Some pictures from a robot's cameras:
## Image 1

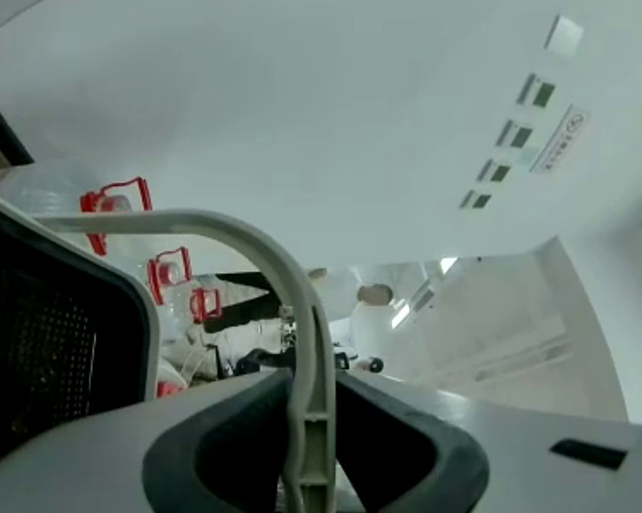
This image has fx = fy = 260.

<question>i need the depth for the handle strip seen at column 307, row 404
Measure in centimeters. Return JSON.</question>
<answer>{"value_cm": 9.5}</answer>
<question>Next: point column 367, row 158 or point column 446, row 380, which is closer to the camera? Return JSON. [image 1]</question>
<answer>{"value": "point column 367, row 158"}</answer>
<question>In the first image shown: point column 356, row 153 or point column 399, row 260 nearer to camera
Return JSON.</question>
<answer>{"value": "point column 356, row 153"}</answer>
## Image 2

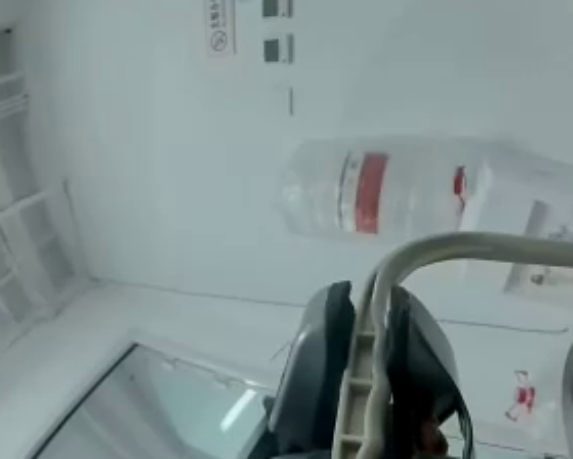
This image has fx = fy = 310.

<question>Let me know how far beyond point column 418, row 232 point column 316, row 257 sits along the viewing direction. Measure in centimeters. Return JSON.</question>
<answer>{"value_cm": 48.3}</answer>
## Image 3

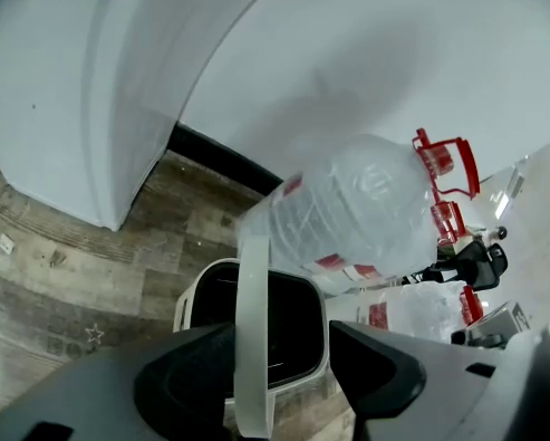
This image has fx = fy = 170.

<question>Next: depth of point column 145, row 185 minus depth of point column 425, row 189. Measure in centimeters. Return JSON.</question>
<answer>{"value_cm": 11.8}</answer>
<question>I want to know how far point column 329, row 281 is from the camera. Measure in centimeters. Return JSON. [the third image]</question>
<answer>{"value_cm": 54.6}</answer>
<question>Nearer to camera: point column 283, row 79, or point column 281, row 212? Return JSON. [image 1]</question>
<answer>{"value": "point column 283, row 79"}</answer>
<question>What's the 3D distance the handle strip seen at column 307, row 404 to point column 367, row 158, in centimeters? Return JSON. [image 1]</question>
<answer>{"value_cm": 64.7}</answer>
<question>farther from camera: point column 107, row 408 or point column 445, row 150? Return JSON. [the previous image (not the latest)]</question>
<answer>{"value": "point column 107, row 408"}</answer>
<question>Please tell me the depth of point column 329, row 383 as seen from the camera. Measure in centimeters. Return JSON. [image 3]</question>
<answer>{"value_cm": 41.4}</answer>
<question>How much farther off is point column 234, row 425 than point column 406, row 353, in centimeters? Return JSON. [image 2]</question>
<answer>{"value_cm": 136.4}</answer>
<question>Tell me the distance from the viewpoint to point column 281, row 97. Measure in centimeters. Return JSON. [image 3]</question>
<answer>{"value_cm": 36.5}</answer>
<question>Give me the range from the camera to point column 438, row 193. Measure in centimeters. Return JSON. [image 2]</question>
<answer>{"value_cm": 65.7}</answer>
